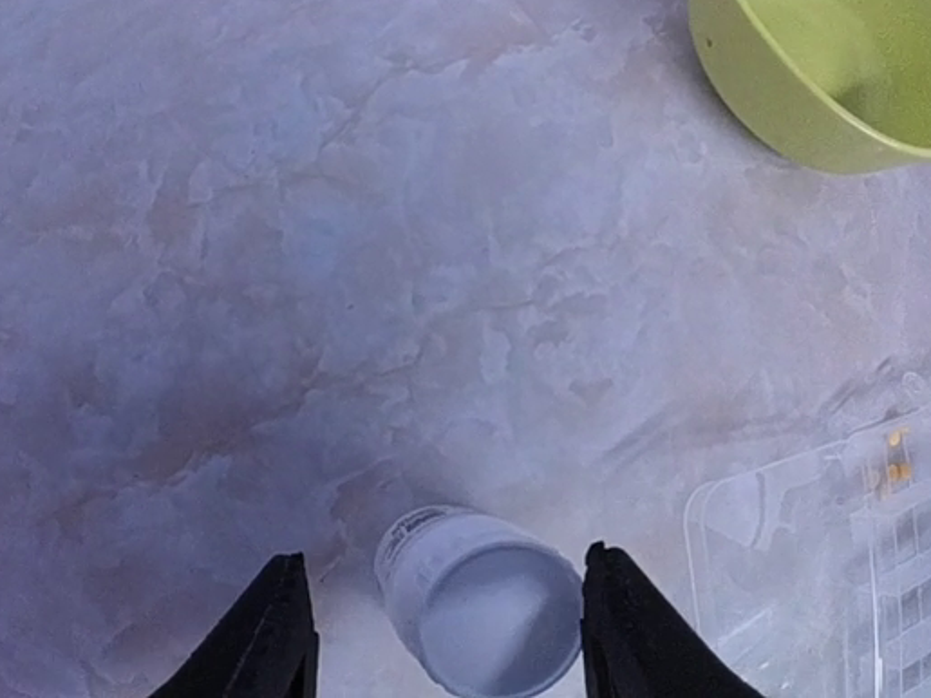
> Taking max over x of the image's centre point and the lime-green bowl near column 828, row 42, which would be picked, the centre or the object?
the object
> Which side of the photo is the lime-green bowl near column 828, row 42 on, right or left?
right
